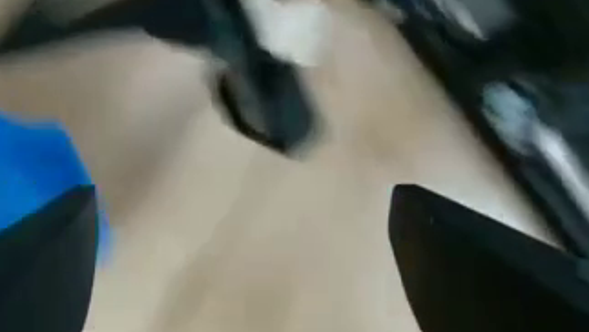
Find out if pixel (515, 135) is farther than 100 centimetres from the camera No
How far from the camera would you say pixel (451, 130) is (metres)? Approximately 0.539 metres
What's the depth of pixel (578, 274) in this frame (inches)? Approximately 3.1 inches
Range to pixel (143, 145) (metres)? Approximately 0.271 metres
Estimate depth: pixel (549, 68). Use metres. Approximately 0.539 metres
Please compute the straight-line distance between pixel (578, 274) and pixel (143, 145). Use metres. Approximately 0.219 metres
